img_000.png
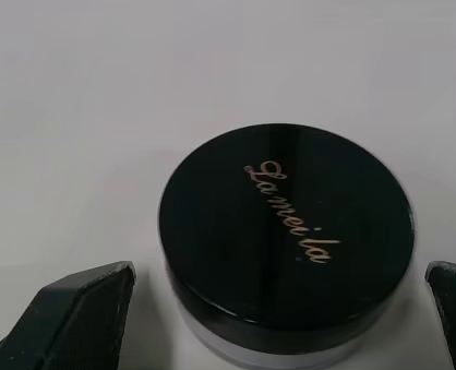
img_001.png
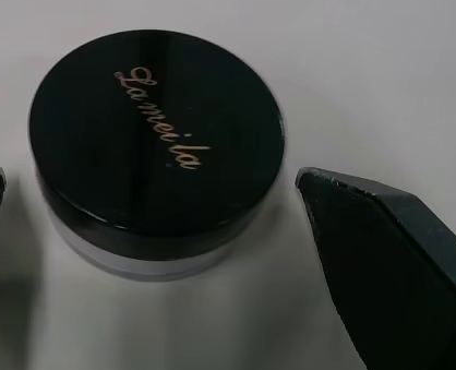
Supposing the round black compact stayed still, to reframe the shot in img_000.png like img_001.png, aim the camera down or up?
Down.

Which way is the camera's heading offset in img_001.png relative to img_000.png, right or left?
Right.

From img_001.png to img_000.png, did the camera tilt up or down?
Up.

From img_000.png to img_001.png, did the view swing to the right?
Yes.

